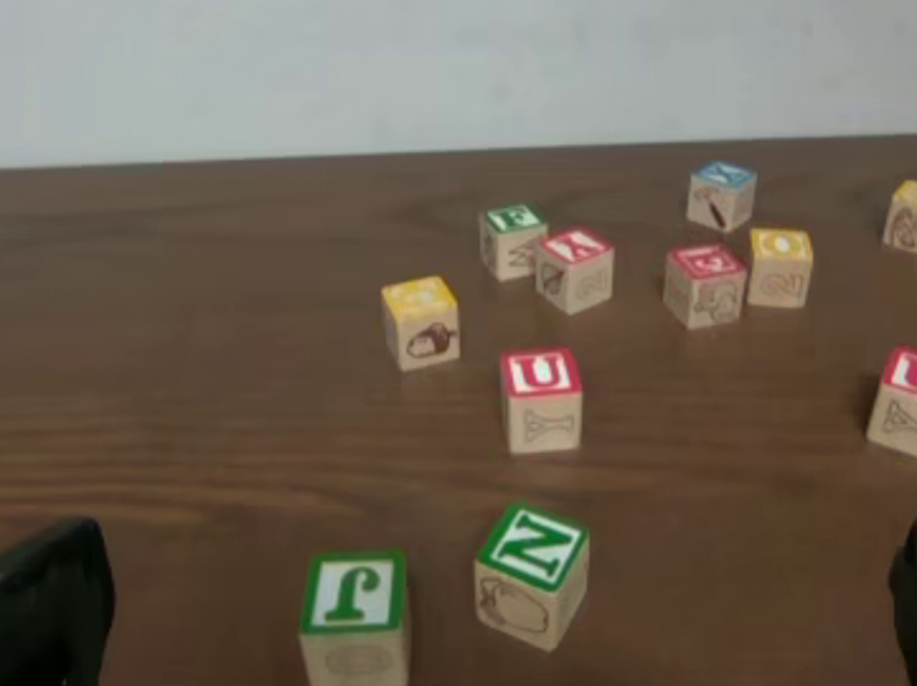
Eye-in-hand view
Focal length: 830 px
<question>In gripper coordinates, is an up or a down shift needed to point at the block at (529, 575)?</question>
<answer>Down.</answer>
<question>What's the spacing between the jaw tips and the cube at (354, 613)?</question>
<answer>~0.170 m.</answer>
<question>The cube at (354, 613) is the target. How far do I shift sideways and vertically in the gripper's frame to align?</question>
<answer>0.041 m left / 0.127 m down.</answer>
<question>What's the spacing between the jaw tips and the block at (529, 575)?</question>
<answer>~0.172 m.</answer>
